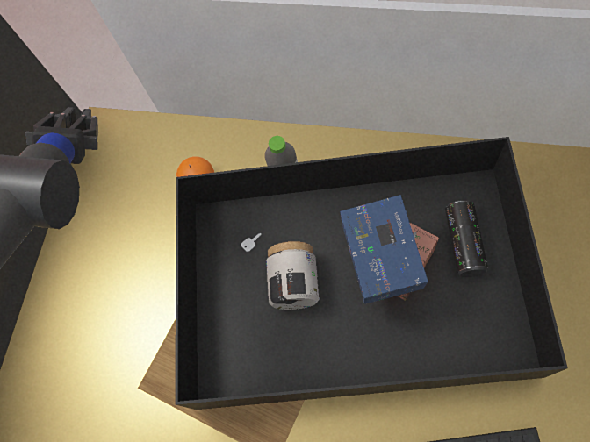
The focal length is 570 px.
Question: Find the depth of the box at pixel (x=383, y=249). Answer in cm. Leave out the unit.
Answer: 91.0

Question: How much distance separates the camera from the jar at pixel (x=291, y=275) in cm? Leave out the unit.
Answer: 97.9

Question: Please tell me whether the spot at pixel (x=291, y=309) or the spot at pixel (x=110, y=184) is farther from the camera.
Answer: spot at pixel (x=110, y=184)

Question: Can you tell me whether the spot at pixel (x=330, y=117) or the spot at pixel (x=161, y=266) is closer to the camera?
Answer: spot at pixel (x=161, y=266)

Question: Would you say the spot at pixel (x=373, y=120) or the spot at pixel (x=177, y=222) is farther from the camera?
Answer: spot at pixel (x=373, y=120)

